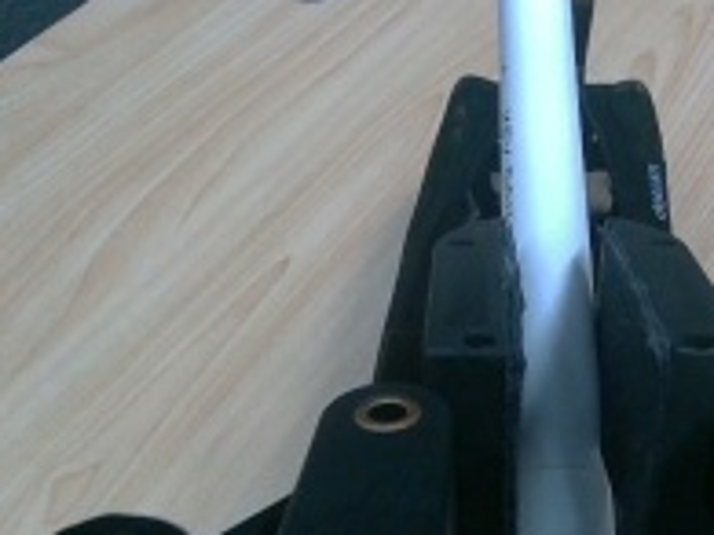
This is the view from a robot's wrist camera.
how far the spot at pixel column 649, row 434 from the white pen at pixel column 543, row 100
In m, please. around 0.069 meters
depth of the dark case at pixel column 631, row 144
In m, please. around 0.214 meters
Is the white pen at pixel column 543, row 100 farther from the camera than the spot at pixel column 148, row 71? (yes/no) no
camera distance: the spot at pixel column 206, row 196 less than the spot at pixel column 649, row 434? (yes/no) no
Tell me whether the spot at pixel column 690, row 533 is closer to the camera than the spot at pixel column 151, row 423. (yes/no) yes
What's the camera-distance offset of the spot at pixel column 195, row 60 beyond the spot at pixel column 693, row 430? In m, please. around 0.298 meters
